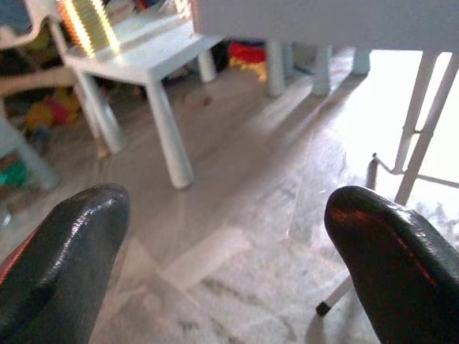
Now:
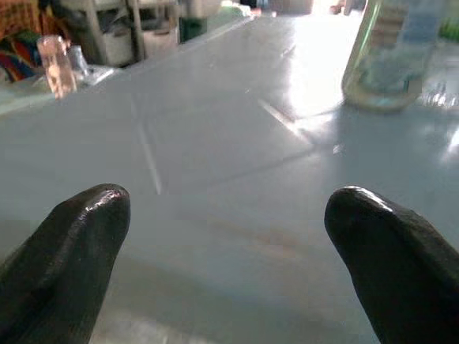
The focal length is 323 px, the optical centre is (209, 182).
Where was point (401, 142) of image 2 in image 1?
out of view
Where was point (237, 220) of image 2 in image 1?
out of view
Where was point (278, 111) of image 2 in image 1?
out of view
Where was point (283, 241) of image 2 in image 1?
out of view
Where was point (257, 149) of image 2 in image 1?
out of view
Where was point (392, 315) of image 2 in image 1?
on the gripper
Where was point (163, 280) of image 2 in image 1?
out of view
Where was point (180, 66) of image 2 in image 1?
out of view
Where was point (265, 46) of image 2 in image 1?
out of view
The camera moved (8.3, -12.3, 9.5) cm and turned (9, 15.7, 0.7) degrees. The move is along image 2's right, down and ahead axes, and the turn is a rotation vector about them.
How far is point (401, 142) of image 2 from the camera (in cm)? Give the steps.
In image 1: out of view, so can't triangulate
Estimated depth ≈ 21.8 cm
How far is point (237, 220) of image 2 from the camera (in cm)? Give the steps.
In image 1: out of view, so can't triangulate
Estimated depth ≈ 15.8 cm
